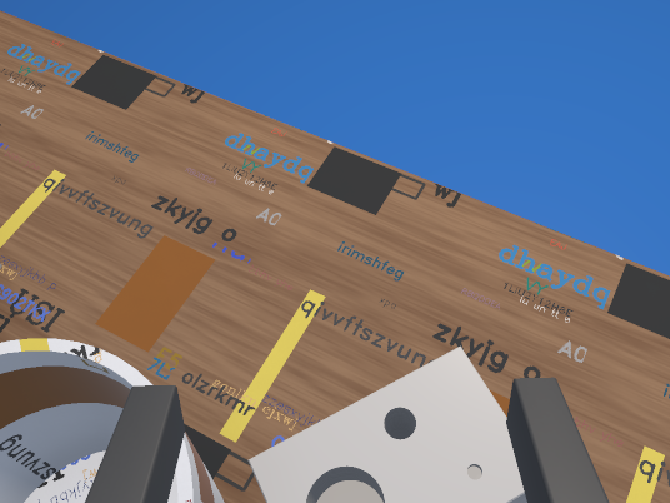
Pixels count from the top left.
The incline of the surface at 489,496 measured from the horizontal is 0 degrees.
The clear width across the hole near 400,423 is 1.2 cm.
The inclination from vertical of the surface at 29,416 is 5 degrees.
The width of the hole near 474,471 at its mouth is 0.5 cm.
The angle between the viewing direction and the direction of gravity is 31 degrees.
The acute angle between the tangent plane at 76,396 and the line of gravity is 5 degrees.
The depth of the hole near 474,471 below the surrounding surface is 0.3 cm.
